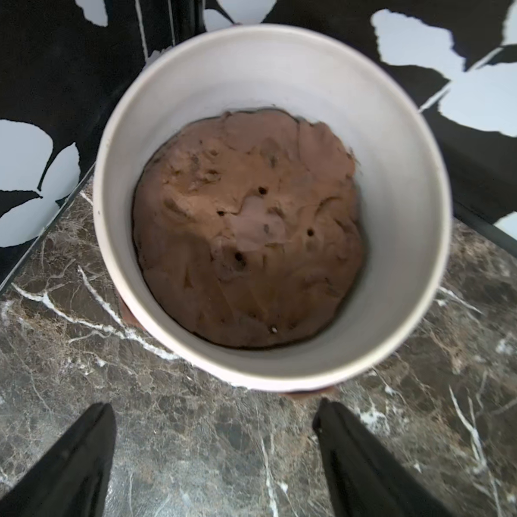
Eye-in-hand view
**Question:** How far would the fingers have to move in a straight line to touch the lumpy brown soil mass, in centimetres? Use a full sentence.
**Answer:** The separation between the fingertips and the lumpy brown soil mass measures 13.9 cm.

